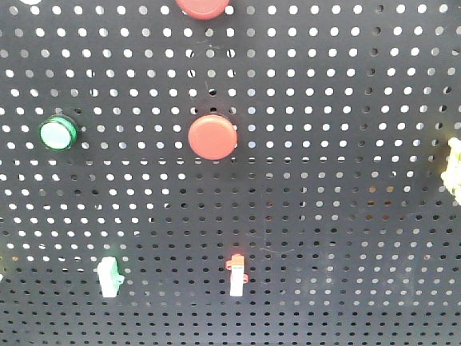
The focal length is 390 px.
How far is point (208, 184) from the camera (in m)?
0.357
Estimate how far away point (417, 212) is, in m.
0.375
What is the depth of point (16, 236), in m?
0.382
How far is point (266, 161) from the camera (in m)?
0.347
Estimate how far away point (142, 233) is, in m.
0.380
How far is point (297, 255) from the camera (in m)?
0.395
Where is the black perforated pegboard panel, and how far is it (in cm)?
(205, 153), 31.7 cm
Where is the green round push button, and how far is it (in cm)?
(58, 133), 32.0 cm
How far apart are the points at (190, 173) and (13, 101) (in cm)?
15.4
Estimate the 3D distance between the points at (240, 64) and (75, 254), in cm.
25.4
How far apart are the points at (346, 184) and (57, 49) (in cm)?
26.5
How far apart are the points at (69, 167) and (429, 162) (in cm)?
32.1
